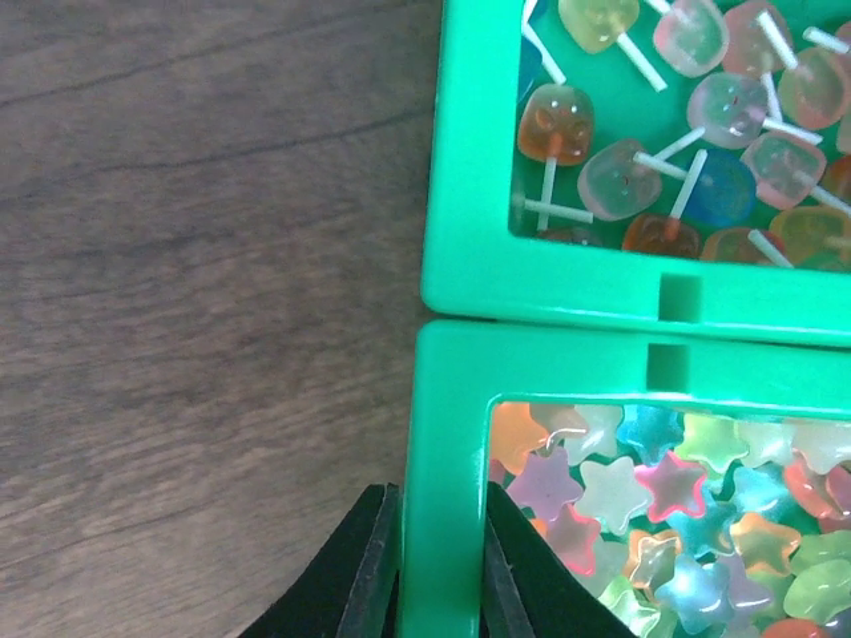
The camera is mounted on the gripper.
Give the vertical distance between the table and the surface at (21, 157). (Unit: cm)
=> Roughly 0.0 cm.
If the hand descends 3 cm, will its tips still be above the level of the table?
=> Yes.
